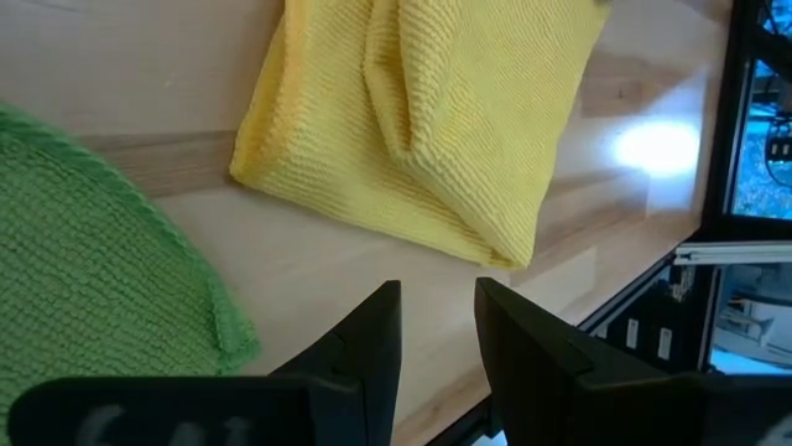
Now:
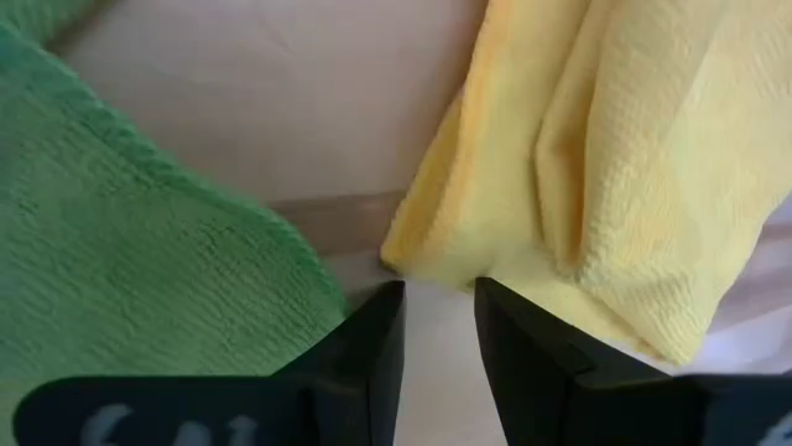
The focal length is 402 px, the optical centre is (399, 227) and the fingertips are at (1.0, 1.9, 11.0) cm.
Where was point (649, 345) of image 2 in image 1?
[499, 254]
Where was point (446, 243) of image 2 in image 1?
[287, 140]
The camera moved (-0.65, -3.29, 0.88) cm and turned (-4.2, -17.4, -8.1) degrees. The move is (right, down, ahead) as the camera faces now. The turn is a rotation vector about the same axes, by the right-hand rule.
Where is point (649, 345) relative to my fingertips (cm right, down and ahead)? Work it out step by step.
Match in image 1: (499, 254)
Lens distortion: small
With the camera's turn undone = (499, 254) rotated by (4.2, 17.4, 8.1) degrees = (639, 251)
Parallax in y = 251 − 345 = -94 px
Pixels from centre = 251 − 227 = 24 px
Depth = (focal length × move down − pixels from centre × move ahead) / parallax = (402 × (-3.29) − 24 × 0.88) / (-94) = (-1322.58 − 21.12) / (-94) = -1343.7 / (-94) = 14.3 cm
Right of the camera = (x − centre x) × depth / focal length = (649 − 399) × 14.3 / 402 = 8.9 cm
Down from the camera = (y − centre y) × depth / focal length = (345 − 227) × 14.3 / 402 = 4.2 cm
Offset = (right, down, depth) − fingertips = (8.9, 4.2, 14.3) − (1.0, 1.9, 11.0) = (7.9, 2.3, 3.3) cm
If I closed now, would that point be between the fingertips? no
